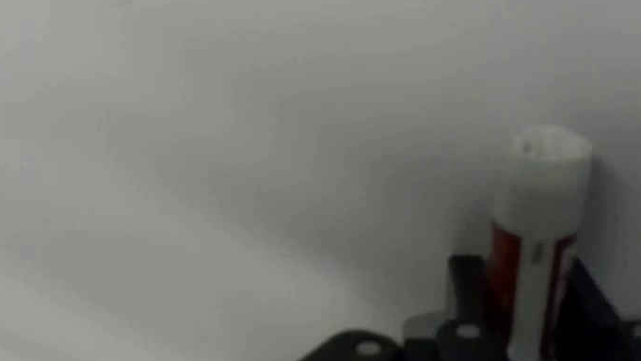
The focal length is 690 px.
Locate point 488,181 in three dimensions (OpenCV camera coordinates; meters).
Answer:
(0.038, 0.000, 0.152)

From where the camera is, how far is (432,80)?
14.5cm

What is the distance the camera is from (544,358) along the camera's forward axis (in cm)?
14.6

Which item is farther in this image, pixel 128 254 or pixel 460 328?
pixel 128 254

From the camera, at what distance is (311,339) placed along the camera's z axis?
0.174 m

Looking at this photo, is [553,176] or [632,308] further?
[632,308]

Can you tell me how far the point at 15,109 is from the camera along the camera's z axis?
15.9 cm

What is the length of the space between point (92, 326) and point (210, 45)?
0.081 m

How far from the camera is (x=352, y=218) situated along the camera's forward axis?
160 mm

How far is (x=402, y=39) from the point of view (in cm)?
14.3

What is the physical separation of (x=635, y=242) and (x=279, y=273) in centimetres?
8.4

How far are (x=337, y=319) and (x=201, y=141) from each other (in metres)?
0.054

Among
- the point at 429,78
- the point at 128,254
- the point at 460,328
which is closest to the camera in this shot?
the point at 460,328

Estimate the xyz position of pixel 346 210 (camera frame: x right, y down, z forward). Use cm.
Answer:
(0.6, 0.7, 15.9)

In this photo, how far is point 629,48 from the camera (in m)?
0.138

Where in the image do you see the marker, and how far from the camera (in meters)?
[545, 184], 0.131 meters

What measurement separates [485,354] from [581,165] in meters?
0.043

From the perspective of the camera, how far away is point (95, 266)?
0.567ft
